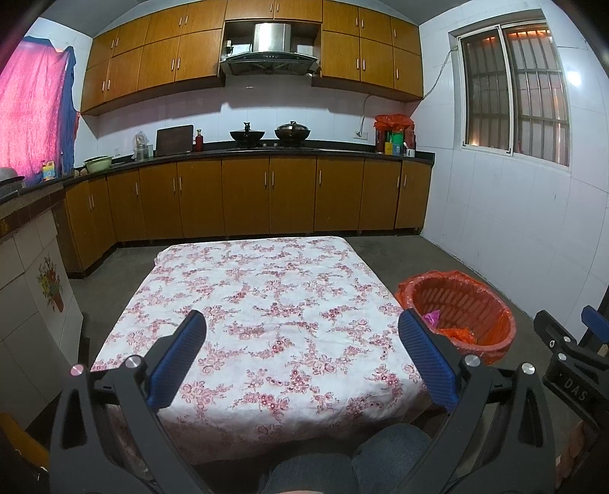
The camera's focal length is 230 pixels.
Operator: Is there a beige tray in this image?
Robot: nope
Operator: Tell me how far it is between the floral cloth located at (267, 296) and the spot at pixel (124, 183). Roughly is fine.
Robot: 192 cm
